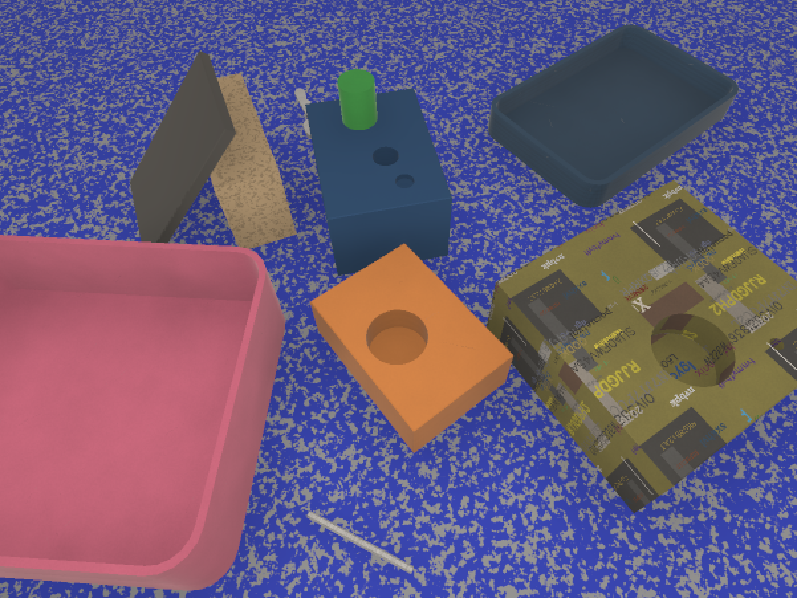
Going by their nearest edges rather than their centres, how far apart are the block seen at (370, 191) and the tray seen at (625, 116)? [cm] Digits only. 5.2
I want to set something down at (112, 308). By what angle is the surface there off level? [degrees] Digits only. 0
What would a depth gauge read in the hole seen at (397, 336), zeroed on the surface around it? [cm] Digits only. 1.7
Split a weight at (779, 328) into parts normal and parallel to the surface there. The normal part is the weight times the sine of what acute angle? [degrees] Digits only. 90
